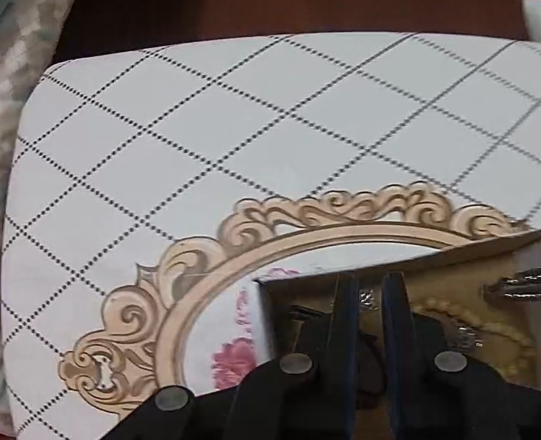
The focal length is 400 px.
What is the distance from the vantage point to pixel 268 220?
260mm

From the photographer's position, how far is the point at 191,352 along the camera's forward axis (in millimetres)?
243

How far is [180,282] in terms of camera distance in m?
0.254

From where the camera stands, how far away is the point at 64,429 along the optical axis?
23.2 centimetres

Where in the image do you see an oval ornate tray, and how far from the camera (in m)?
(205, 278), 0.253 m

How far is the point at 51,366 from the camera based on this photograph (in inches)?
9.59

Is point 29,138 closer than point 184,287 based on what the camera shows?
No

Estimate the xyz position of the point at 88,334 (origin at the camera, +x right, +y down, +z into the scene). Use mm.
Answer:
(-127, 78, 248)

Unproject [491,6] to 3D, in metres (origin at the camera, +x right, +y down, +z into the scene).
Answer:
(0.560, -0.564, 0.829)

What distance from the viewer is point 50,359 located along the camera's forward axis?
24.5cm

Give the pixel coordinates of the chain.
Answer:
[532, 285]

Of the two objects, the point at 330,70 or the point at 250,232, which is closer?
the point at 250,232

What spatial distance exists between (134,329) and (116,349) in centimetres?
2.0

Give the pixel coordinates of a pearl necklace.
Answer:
(513,337)

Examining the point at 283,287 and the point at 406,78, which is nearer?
the point at 283,287

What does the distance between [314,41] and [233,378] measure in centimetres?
24.9

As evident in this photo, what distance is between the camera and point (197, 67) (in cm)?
29.0

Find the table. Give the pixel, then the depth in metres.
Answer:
(297,114), 0.276 metres

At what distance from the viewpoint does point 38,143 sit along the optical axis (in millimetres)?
284

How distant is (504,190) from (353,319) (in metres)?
0.217

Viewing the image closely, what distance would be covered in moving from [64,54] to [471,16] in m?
1.029
